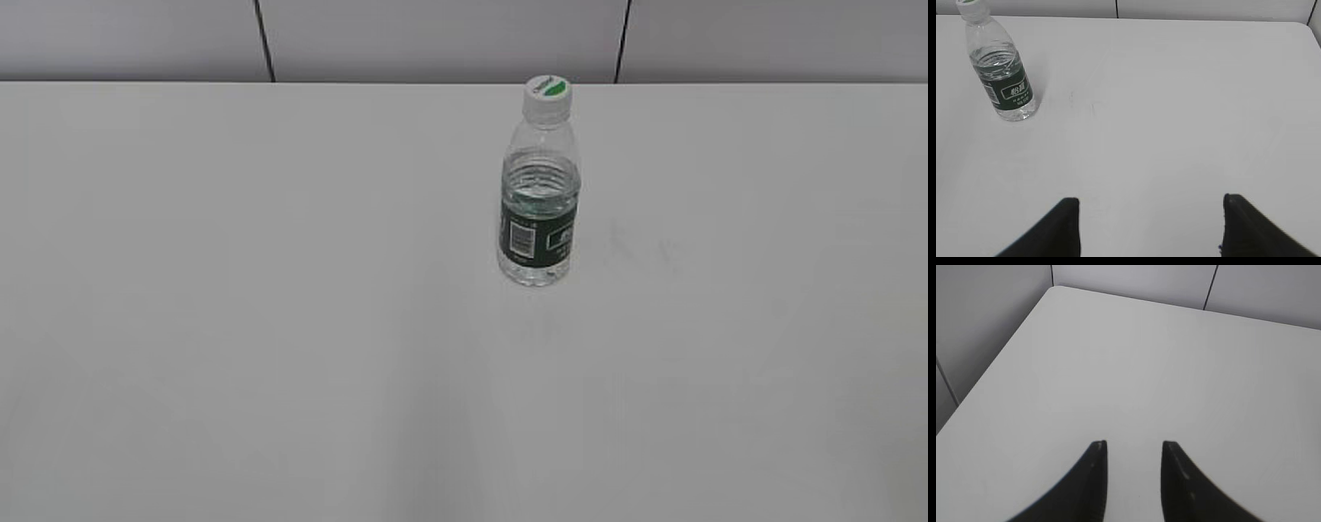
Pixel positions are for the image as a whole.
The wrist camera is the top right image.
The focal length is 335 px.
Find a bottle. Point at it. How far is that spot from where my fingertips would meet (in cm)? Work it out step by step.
Where the fingertips would meet: at (1152, 222), depth ~ 12.1 cm
Bottle: at (1003, 76), depth ~ 42.1 cm
Ahead = object depth - fingertip depth = 42.1 - 12.1 = 30.0 cm
Right of the fingertips ~ -18.9 cm
Down from the fingertips ~ -11.9 cm
Straight-line distance = sqrt(ahead**2 + right**2 + down**2) = sqrt(30.0**2 + (-18.9)**2 + (-11.9)**2) = 37.4 cm
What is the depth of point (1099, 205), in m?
0.400
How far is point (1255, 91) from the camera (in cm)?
53.8
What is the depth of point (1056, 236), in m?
0.091
